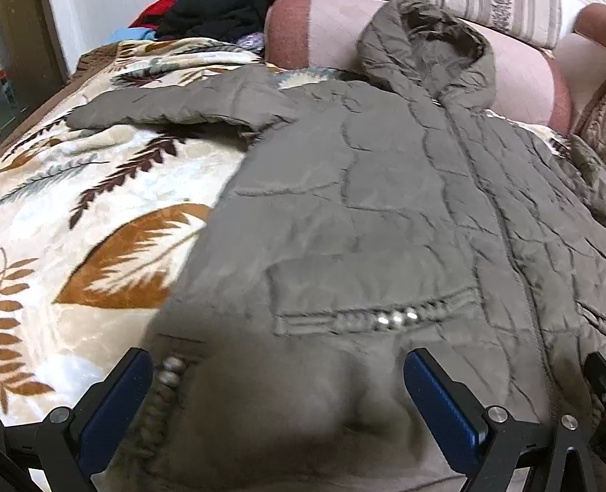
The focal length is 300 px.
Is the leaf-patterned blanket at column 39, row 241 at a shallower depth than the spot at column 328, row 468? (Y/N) N
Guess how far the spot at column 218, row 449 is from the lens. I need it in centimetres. It's about 11.4 cm away.
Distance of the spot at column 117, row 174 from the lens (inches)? 11.5 in, roughly.
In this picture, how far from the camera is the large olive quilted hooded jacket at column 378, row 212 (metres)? That's 0.228 m.
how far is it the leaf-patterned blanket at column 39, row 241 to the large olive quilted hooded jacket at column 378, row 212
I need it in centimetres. My estimate is 32.8 cm.
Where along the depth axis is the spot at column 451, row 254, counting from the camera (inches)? Depth: 7.9 in.
